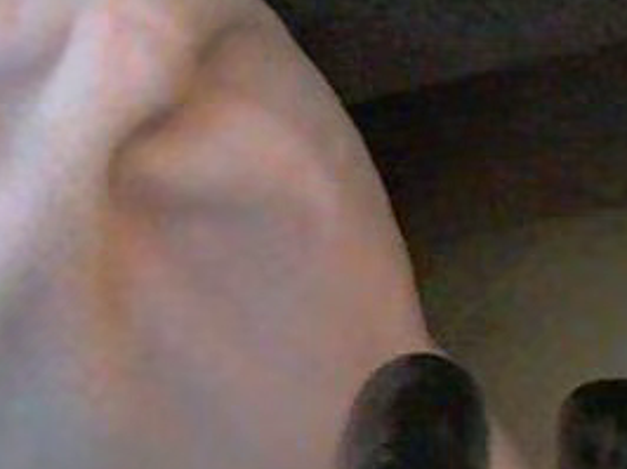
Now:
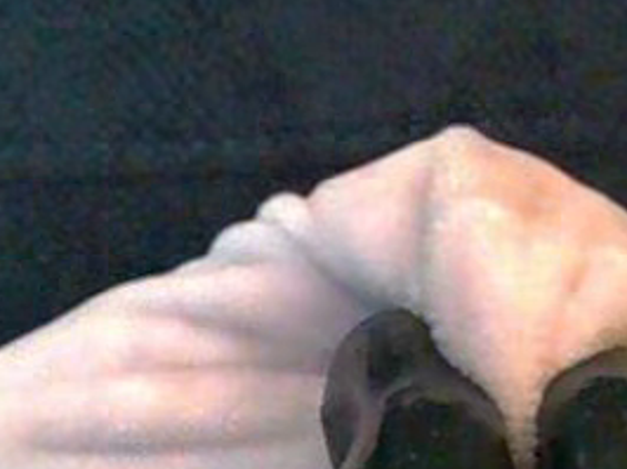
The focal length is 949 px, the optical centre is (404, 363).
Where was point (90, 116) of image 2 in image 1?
out of view
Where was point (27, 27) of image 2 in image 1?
out of view
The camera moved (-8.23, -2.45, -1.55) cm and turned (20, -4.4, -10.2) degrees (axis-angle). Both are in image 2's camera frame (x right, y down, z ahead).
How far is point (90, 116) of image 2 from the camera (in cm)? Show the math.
Match in image 1: out of view, so can't triangulate
Estimated depth ≈ 14.1 cm
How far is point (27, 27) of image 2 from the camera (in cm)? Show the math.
Match in image 1: out of view, so can't triangulate
Estimated depth ≈ 13.6 cm
